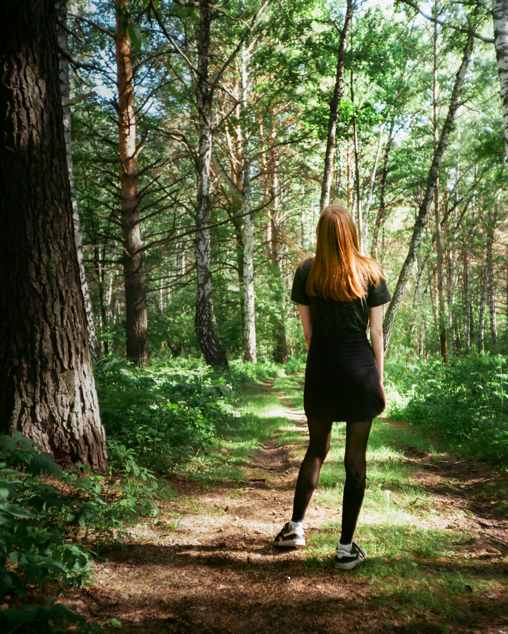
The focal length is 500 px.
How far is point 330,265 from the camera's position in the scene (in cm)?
335

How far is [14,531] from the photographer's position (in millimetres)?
2634

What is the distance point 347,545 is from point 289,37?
16.6m

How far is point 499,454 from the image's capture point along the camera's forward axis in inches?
235

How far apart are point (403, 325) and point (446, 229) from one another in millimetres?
8114

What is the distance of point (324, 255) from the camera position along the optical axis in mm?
3384

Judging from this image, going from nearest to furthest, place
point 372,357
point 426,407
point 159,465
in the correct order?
1. point 372,357
2. point 159,465
3. point 426,407

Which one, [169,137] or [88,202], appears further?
[88,202]

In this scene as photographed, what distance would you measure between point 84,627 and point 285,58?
17.6 meters

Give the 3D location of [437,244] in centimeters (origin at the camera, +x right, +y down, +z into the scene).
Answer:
(778, -308, 2107)

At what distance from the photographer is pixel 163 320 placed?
2501 centimetres

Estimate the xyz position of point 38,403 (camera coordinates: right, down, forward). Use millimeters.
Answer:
(-1810, 731, 4149)

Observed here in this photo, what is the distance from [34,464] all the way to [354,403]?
1.99 meters

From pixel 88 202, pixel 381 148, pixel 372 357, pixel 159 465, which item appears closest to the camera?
pixel 372 357

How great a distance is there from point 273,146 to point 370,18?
19.0 ft

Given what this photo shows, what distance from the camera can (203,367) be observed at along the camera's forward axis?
13245 millimetres

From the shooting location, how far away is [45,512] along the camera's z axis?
126 inches

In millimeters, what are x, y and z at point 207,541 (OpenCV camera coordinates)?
(-362, 1738, 3811)

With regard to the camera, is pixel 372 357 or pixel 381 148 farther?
pixel 381 148

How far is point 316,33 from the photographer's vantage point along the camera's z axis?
53.9 feet

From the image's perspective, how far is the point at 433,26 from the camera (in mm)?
21001

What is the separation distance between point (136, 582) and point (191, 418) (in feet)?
13.5

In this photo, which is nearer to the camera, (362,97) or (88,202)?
(88,202)
